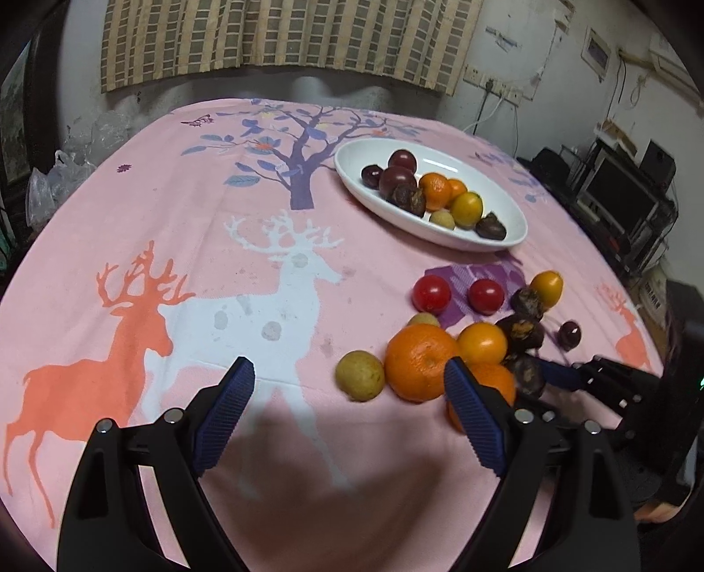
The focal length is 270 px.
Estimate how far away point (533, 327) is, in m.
0.162
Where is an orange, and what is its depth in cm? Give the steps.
Location: (419, 352)
Edges: (403, 398), (433, 325)
Size in the image = √((433 − 403)² + (398 − 325)²) = 79 px
True size ≈ 4.5 cm
Depth = focal length × true size / size in the image = 270 × 4.5 / 79 = 15.4 cm
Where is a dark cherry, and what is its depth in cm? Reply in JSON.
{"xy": [401, 157], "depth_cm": 31.3}
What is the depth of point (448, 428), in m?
0.144
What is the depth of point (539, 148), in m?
1.038
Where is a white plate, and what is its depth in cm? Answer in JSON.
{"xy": [357, 153], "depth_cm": 33.3}
